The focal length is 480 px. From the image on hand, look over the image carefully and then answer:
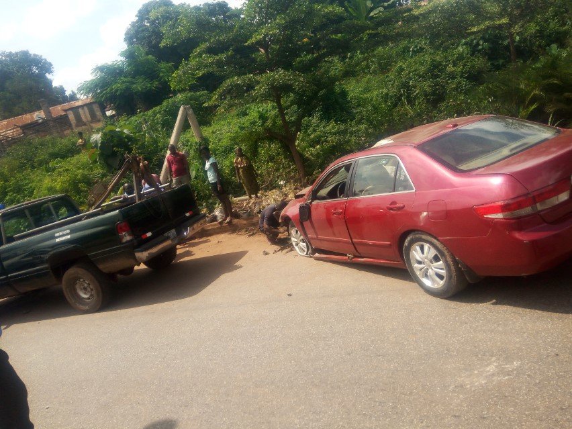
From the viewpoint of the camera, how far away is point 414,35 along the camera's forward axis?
34.8 feet

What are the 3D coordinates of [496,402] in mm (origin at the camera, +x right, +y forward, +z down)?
(1346, 3067, 1202)

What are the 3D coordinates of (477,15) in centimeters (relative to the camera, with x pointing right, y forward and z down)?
(422, 1061, -440)

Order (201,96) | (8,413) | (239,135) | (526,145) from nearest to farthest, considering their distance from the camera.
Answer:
(8,413), (526,145), (239,135), (201,96)

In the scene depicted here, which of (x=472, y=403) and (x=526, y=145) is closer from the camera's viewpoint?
(x=472, y=403)

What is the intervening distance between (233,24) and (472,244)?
7574 mm

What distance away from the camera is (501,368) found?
341cm

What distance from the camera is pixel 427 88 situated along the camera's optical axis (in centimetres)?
1277

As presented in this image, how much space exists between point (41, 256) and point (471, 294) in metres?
6.15

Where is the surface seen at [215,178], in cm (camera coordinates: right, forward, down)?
(-158, 1067, -79)

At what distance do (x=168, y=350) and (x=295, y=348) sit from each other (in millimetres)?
1552

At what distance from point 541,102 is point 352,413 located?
8.02m

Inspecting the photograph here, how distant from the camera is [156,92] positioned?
105ft

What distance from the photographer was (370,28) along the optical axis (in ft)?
33.1

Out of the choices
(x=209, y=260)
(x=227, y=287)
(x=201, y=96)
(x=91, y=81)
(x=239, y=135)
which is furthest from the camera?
(x=91, y=81)

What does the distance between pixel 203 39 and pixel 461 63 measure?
753 cm

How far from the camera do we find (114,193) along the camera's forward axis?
14918 millimetres

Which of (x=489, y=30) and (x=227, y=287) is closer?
(x=227, y=287)

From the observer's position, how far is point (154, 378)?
15.3ft

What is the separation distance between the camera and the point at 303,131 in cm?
1334

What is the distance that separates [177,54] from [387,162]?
34.4 meters

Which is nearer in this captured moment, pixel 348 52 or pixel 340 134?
pixel 348 52

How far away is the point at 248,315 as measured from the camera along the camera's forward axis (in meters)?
5.74
